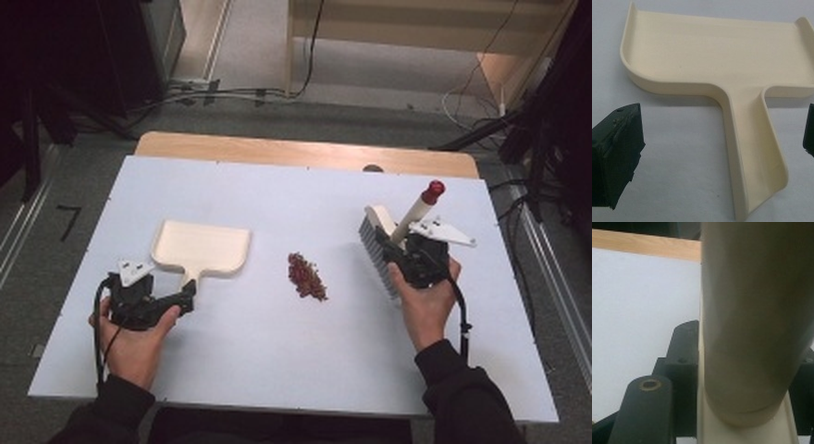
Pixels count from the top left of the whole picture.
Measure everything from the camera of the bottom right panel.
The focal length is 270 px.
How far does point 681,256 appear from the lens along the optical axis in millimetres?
426

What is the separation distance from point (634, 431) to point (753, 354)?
0.031 metres

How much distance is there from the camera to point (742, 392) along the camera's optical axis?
2.66 inches

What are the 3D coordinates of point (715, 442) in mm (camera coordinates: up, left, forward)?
(-31, -4, 74)

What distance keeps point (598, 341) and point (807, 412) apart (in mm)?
231

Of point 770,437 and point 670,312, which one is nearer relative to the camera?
point 770,437

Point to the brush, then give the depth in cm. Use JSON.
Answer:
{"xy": [771, 290], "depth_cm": 4.6}

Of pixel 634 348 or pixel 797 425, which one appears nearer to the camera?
pixel 797 425

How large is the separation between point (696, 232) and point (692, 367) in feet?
6.088

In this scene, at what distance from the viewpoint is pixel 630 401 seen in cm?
6.8

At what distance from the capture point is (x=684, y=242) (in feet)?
1.517

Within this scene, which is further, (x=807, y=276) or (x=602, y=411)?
(x=602, y=411)

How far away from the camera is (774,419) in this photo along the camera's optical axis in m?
0.078

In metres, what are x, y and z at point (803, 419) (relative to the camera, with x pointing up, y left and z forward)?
(-0.028, -0.033, 0.084)

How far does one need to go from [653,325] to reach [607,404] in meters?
0.097

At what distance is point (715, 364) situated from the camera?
2.64 inches

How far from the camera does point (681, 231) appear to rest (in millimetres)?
1580

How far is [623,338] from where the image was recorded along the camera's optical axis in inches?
10.50
